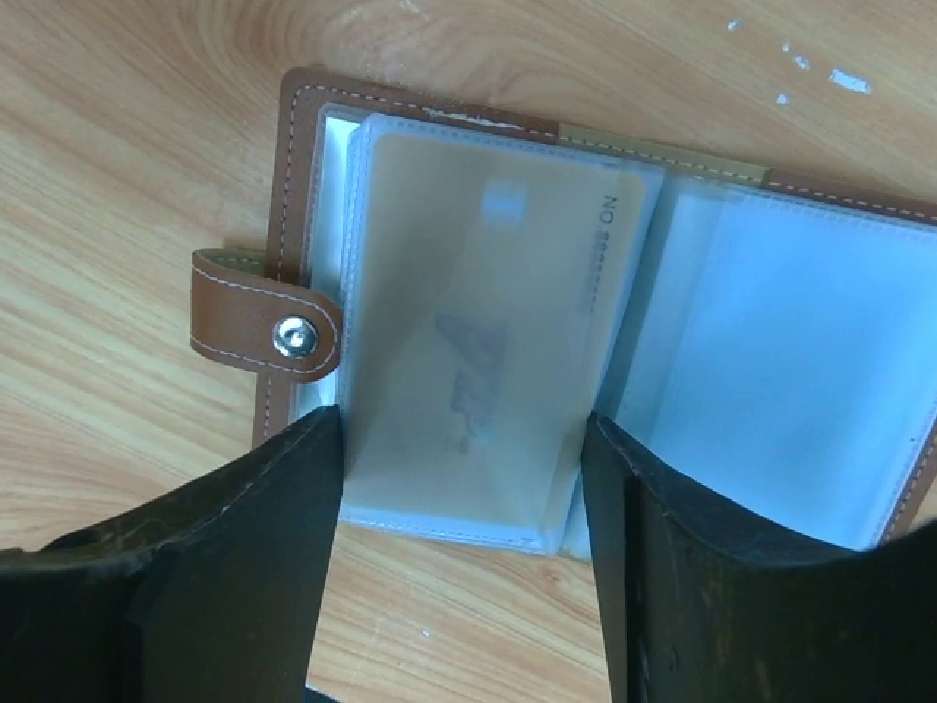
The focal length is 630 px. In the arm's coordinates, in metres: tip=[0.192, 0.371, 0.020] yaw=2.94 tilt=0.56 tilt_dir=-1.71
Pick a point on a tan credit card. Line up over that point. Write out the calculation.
Tan credit card: pixel (495, 223)
Spot straight below the gripper: (462, 423)
Offset right in the image ≈ 0.009 m
Offset up in the image ≈ 0.048 m
Image right, in the arm's axes = (cos(yaw), sin(yaw)) = (cos(2.94), sin(2.94)) = (-0.980, 0.200)
Image up, in the arm's axes = (-sin(yaw), cos(yaw)) = (-0.200, -0.980)
Move = offset right × image right + offset up × image up = 0.009 × (-0.980, 0.200) + 0.048 × (-0.200, -0.980) = (-0.018, -0.045) m
New position = tip + move = (0.192, 0.371) + (-0.018, -0.045) = (0.174, 0.326) m
Distance to move = √((-0.018)² + (-0.045)²) = 0.048 m
Lined up to begin with (within 0.02 m)? 0.048 ≥ 0.02, so no
